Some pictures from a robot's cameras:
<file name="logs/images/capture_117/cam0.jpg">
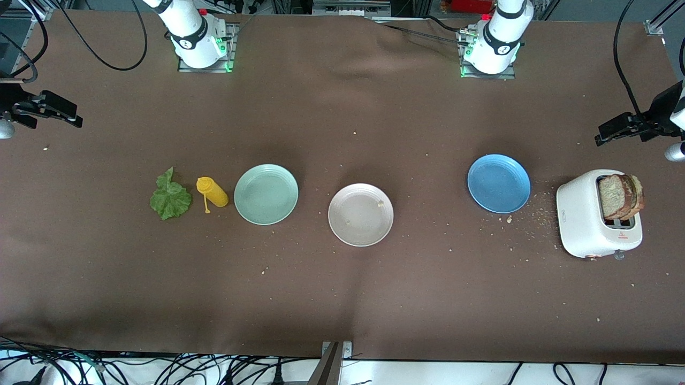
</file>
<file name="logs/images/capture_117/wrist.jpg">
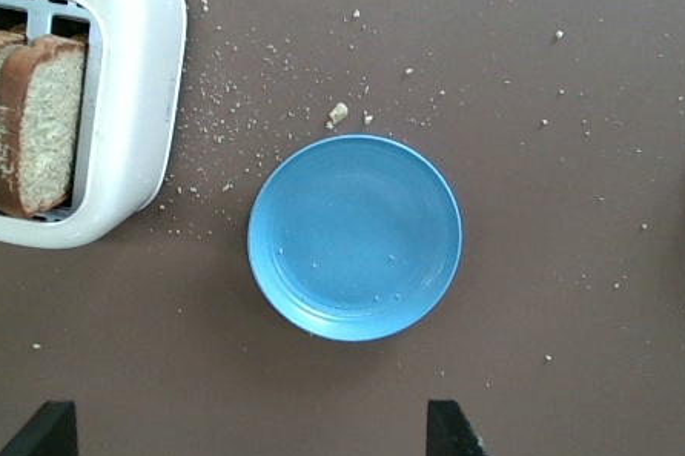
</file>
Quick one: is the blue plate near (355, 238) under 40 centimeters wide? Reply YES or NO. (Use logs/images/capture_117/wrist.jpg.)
YES
